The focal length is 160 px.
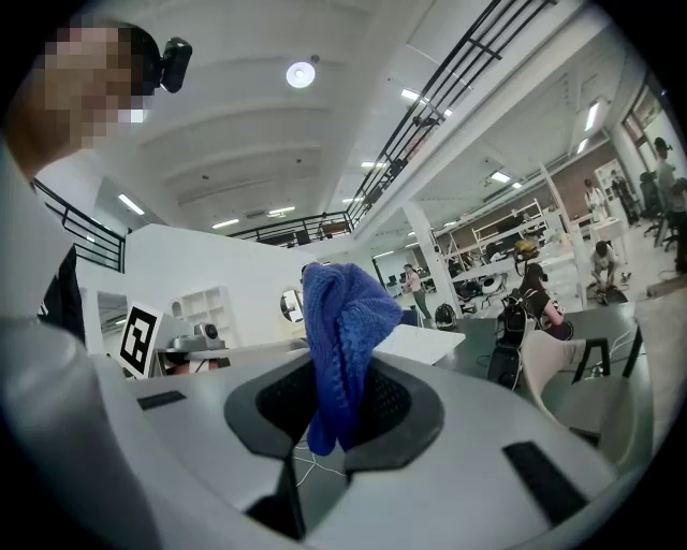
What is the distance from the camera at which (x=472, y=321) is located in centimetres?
222.0

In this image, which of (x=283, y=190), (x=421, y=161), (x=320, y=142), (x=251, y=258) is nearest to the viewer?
(x=421, y=161)

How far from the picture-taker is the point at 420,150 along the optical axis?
212.5cm

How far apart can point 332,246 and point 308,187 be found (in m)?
3.78

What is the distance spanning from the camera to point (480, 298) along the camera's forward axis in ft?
7.16

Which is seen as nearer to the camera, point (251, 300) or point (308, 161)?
point (251, 300)

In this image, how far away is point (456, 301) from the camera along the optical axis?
257.9cm

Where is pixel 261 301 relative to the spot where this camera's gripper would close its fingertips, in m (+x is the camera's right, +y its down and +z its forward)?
(-1.405, 0.494, 2.531)

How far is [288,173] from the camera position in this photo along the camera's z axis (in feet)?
18.87

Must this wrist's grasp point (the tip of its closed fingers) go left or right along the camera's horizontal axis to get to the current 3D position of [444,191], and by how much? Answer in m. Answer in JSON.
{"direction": "right", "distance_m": 2.630}

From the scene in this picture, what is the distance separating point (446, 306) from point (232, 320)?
360.5 centimetres

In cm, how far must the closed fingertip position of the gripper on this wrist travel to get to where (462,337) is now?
105.5

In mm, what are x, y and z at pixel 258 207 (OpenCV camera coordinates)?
(-3953, -2927, 6870)

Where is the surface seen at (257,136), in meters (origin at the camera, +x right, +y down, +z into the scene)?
(-2.647, -4.142, 3.857)

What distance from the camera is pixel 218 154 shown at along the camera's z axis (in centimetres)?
374.9

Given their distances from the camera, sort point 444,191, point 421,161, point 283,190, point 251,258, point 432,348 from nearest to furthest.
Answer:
point 432,348, point 421,161, point 251,258, point 444,191, point 283,190

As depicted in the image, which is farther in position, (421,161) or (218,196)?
(218,196)

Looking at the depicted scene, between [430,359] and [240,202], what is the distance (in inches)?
316.26

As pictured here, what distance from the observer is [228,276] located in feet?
8.15

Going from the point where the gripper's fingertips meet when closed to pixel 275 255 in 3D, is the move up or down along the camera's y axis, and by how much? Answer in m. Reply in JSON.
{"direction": "up", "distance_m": 0.332}

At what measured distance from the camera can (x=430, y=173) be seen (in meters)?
2.22

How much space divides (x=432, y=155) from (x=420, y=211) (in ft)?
3.44

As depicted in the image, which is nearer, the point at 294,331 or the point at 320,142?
the point at 294,331

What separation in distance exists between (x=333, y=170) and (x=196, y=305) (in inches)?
230.54

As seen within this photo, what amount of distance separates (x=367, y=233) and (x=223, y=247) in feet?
11.79

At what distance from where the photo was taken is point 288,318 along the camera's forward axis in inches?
109.09

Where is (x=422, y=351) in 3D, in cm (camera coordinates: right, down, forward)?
(47.4, 48.4, 84.2)
